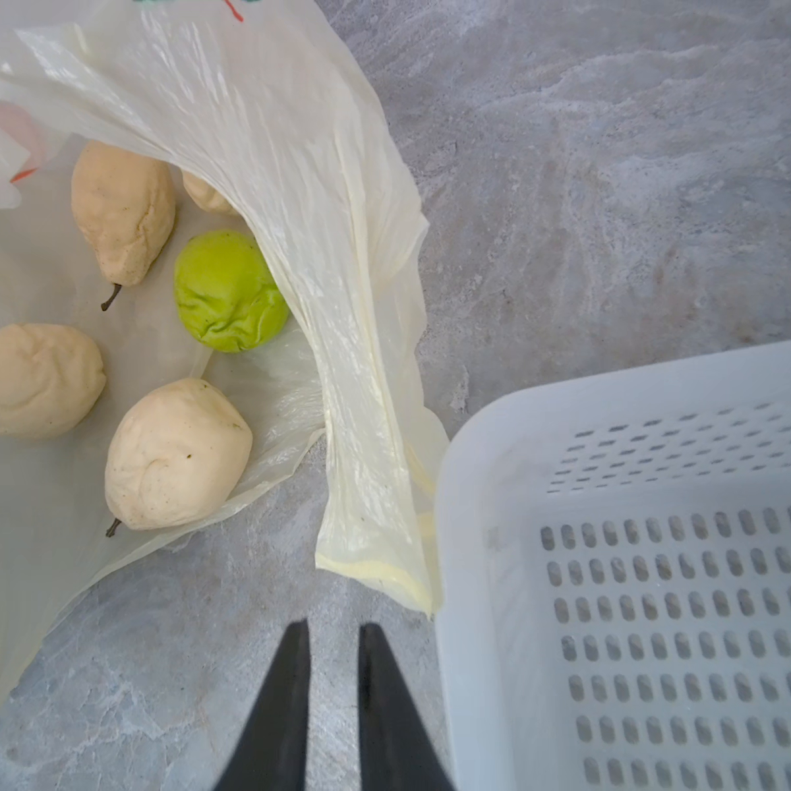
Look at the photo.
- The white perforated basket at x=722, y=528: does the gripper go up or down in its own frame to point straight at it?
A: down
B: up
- A
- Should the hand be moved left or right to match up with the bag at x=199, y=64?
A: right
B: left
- B
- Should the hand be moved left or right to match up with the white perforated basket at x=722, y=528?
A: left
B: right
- B
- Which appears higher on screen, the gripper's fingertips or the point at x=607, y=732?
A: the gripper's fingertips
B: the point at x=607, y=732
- A
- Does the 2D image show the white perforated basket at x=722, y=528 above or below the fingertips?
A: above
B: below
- A
